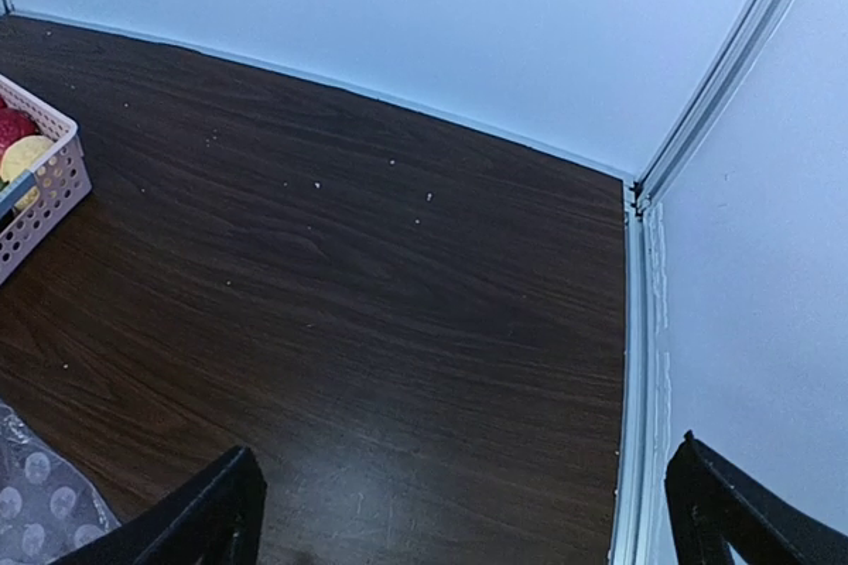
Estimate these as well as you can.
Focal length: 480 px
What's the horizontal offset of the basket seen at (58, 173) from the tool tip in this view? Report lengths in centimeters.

left: 36.9 cm

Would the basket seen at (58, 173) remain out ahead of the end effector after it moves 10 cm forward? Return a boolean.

true

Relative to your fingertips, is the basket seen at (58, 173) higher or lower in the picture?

higher

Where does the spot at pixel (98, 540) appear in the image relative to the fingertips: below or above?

below

